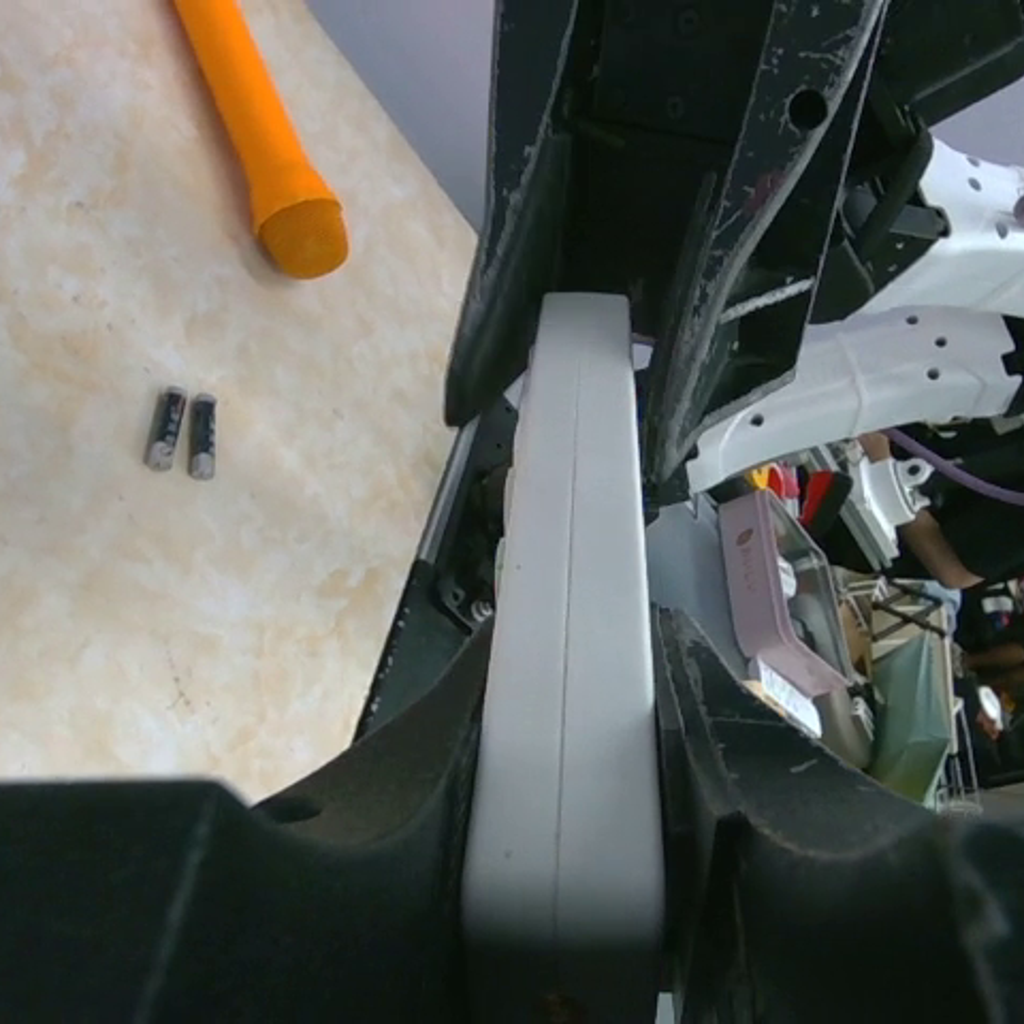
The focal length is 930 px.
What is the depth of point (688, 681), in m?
0.112
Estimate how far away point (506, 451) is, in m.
0.651
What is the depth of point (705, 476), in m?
0.550
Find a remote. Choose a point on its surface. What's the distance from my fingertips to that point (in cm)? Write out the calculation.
Where the fingertips would meet: at (589, 632), depth ~ 14.9 cm
Remote: at (577, 491), depth ~ 13.6 cm
Forward = object depth - fingertip depth = 13.6 - 14.9 = -1.3 cm
Right of the fingertips ~ -0.2 cm
Down from the fingertips ~ -2.2 cm
Straight-line distance = sqrt(forward**2 + right**2 + down**2) = sqrt((-1.3)**2 + (-0.2)**2 + (-2.2)**2) = 2.6 cm
